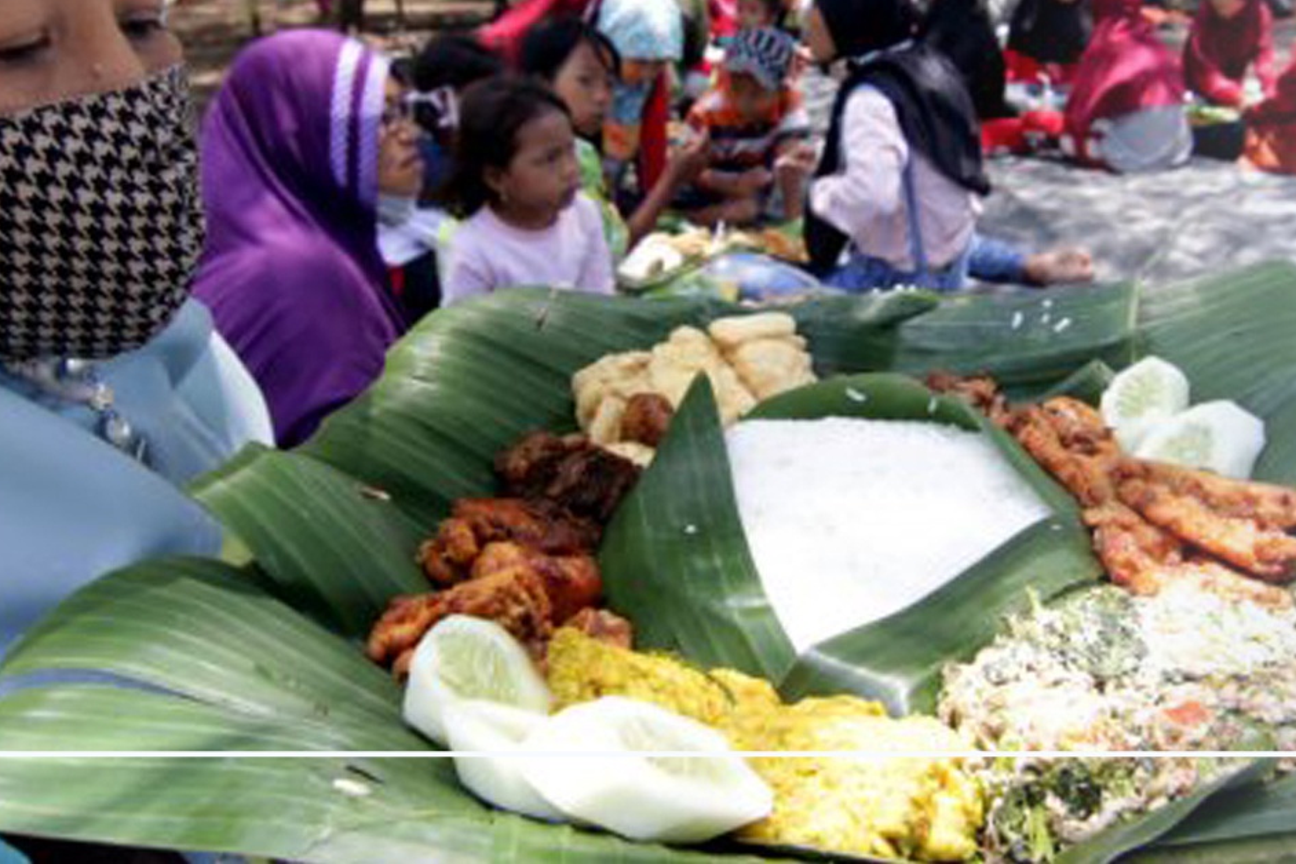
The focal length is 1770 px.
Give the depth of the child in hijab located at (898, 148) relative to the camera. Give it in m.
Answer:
3.60m
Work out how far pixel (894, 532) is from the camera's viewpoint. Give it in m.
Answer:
1.63m
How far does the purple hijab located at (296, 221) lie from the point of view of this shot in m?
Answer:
2.67m
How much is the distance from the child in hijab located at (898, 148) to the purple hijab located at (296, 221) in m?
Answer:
1.31m
